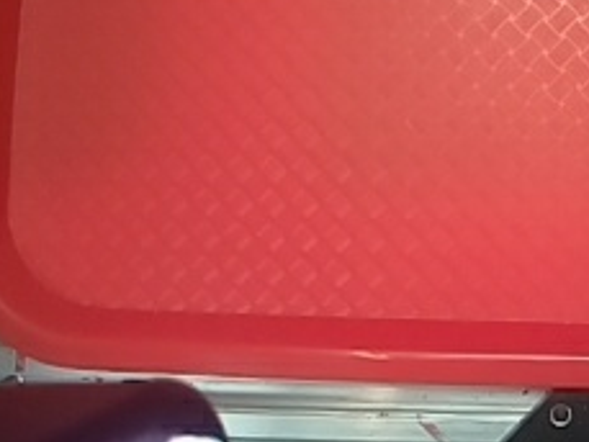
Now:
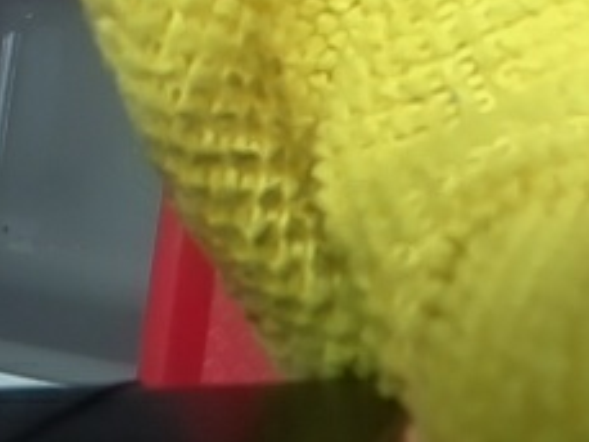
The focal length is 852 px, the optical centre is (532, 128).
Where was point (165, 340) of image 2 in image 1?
out of view
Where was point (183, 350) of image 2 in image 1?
out of view
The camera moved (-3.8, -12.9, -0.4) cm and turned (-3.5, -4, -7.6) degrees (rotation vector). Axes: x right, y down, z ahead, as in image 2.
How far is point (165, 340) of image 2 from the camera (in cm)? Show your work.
In image 1: out of view, so can't triangulate
Depth ≈ 29.7 cm
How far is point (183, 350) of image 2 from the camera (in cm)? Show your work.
In image 1: out of view, so can't triangulate
Depth ≈ 30.1 cm
